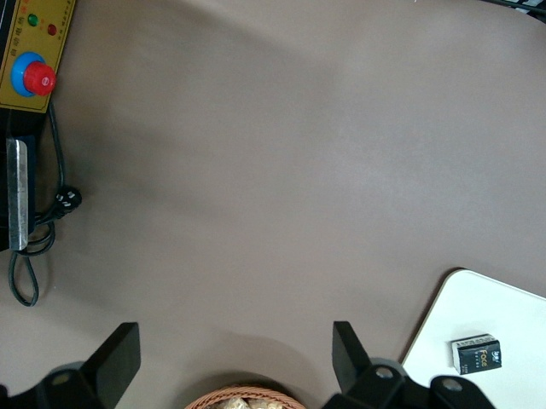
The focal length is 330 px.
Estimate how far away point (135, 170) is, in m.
0.516
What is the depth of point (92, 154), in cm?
51.7
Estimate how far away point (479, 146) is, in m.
0.495
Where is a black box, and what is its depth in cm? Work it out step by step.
Location: (476, 354)
Opposite edges: (453, 358), (500, 349)
Size in the image = √((500 - 453)² + (358 - 349)²) = 48 px
True size ≈ 7.6 cm
Distance from the camera = focal length · true size / size in the image = 330 · 7.6 / 48 = 52.2 cm
